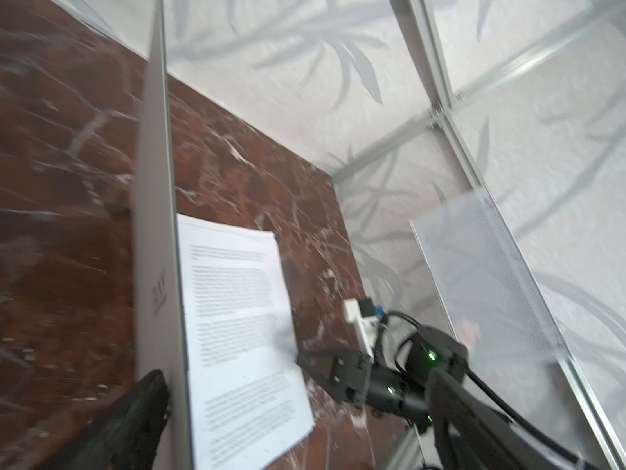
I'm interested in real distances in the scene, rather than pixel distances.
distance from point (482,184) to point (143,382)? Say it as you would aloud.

Eighty centimetres.

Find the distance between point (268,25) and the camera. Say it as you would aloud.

Forty-six centimetres.

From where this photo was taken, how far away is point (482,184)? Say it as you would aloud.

Seventy centimetres.

